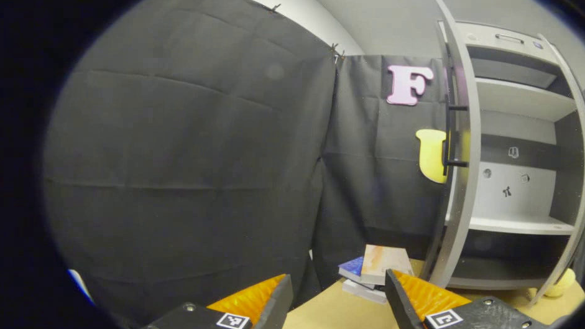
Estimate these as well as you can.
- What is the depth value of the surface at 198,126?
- 64.6 centimeters
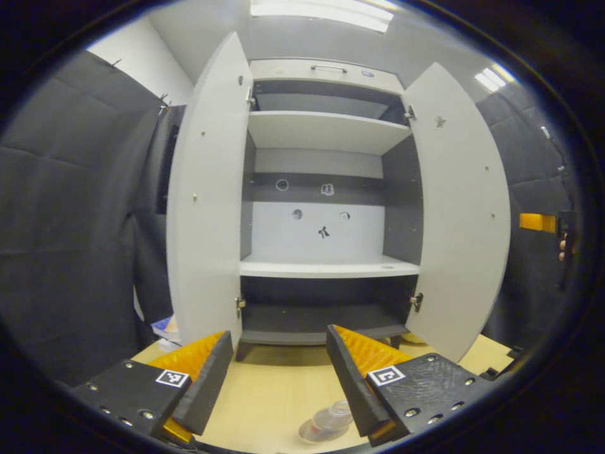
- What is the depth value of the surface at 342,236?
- 68.9 centimeters
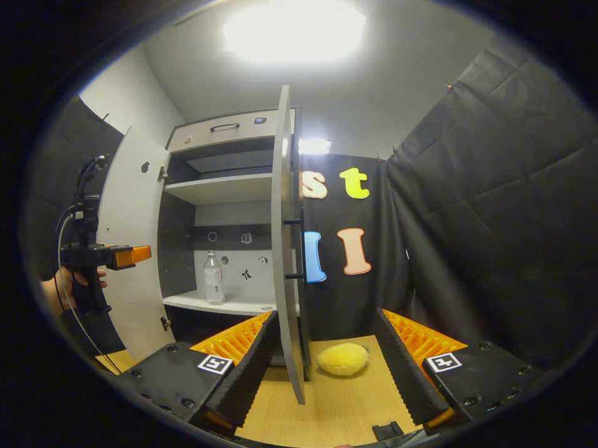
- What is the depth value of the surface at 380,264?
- 107.6 centimeters
